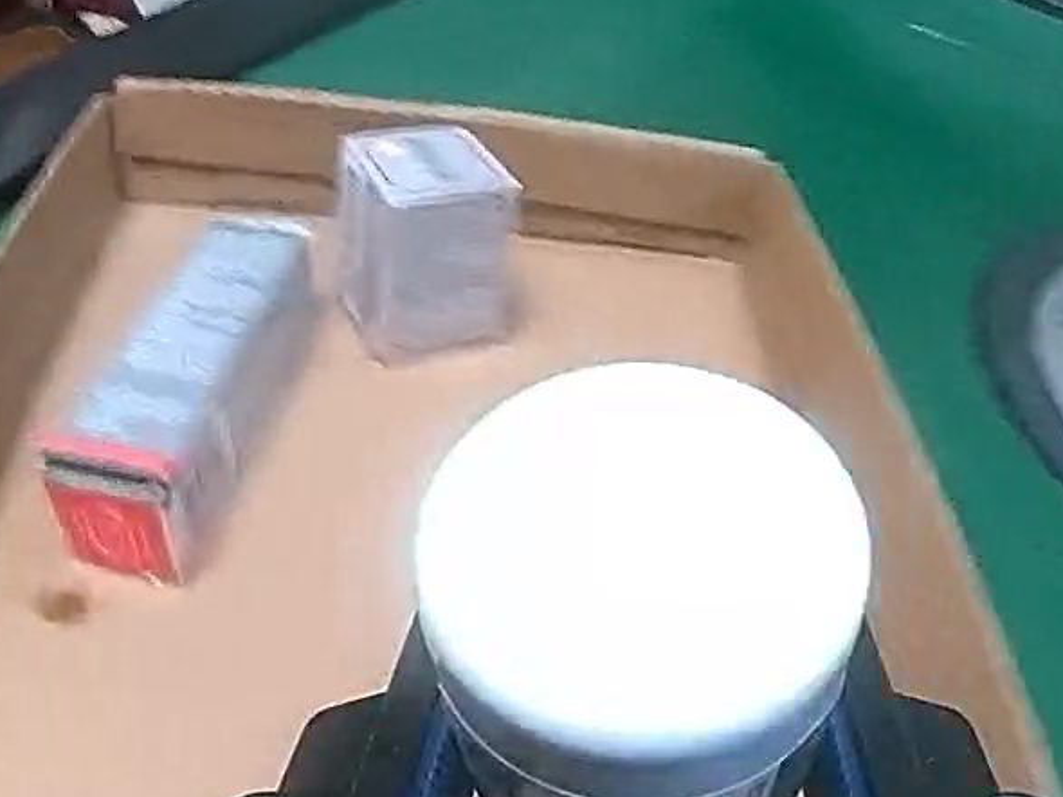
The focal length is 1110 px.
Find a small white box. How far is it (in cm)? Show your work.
Position in the image: (426, 215)
Opposite edges: (428, 127), (428, 352)
Apparent size = 352 - 127 = 225 px
Actual size ≈ 5.3 cm
Depth = focal length × actual size / apparent size = 1110 × 5.3 / 225 = 26.1 cm
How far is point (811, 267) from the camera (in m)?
0.280
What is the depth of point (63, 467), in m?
0.183
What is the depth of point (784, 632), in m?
0.074
